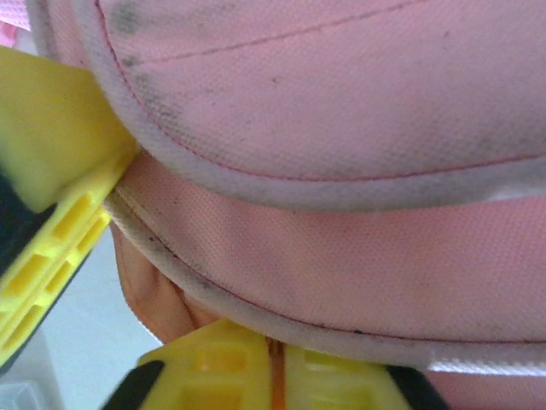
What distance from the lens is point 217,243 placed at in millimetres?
71

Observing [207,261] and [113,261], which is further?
[113,261]

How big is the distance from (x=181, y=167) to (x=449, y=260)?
0.173ft

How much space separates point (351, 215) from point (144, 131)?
0.043 meters

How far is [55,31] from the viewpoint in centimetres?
7.5

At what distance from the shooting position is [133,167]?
2.93 inches

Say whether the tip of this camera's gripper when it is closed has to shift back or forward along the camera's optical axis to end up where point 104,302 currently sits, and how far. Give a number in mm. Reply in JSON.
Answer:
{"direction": "forward", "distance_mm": 94}

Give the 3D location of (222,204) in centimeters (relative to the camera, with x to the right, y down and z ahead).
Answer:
(-1.0, 0.0, 7.1)

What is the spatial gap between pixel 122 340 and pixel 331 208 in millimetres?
176

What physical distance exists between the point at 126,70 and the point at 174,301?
0.198ft

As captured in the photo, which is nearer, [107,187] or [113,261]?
[107,187]

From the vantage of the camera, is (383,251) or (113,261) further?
(113,261)

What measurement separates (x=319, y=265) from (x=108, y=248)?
0.516 ft

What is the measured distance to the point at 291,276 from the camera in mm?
68

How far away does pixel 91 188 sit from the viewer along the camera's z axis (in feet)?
0.201

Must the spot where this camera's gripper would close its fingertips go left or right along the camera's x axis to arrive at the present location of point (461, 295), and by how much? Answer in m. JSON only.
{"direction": "right", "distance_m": 0.033}

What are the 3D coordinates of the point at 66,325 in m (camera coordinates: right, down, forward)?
(-0.120, 0.070, 0.194)

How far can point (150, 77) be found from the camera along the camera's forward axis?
65 millimetres

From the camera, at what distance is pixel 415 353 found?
6.1 centimetres

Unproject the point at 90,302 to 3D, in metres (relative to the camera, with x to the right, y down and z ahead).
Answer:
(-0.103, 0.056, 0.190)

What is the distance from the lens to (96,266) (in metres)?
0.189

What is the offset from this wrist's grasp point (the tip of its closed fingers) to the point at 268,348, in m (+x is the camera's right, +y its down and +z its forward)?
(-0.002, -0.004, -0.024)

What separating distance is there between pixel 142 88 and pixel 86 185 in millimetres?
22

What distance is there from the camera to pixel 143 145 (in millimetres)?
65

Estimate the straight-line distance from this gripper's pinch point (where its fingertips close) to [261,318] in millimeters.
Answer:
28
